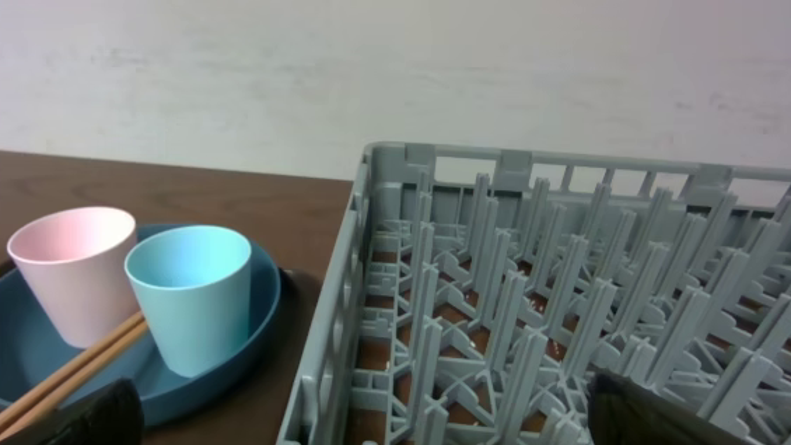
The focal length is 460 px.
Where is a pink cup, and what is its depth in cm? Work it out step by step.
Location: (90, 309)
Opposite edges: (37, 298), (135, 237)
Span in pixels = sqrt((135 - 37)^2 + (298 - 237)^2) = 115 px
Physical span: about 7.2 cm
Depth = focal length * physical span / span in pixels = 460 * 7.2 / 115 = 28.8 cm
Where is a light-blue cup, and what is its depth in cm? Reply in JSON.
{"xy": [186, 266], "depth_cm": 31.4}
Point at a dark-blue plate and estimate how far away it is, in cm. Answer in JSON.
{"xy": [10, 349], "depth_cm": 30.3}
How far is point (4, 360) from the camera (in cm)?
29.3
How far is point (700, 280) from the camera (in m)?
0.411
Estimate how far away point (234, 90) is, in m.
0.578
